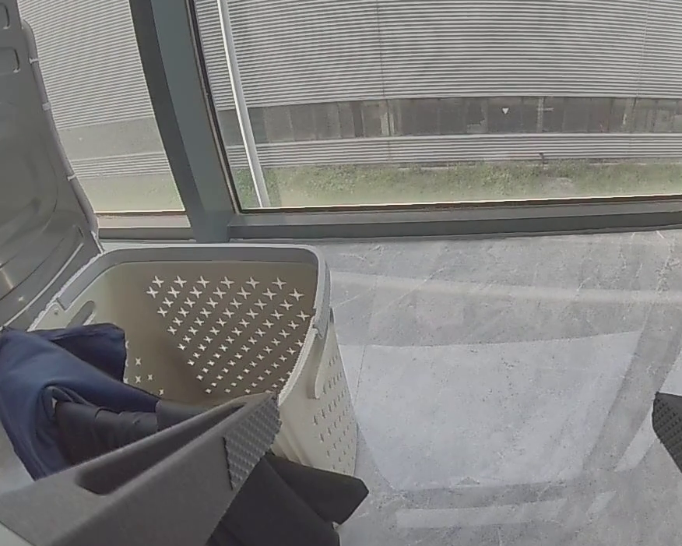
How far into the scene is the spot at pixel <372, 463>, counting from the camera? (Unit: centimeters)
65.7cm

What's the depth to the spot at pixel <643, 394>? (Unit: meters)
0.607m

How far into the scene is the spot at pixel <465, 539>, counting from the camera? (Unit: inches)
20.8in

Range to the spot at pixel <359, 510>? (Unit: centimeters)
60.1cm

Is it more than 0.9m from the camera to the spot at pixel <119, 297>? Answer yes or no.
no

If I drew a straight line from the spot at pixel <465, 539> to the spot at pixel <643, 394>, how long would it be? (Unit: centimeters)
40.9cm

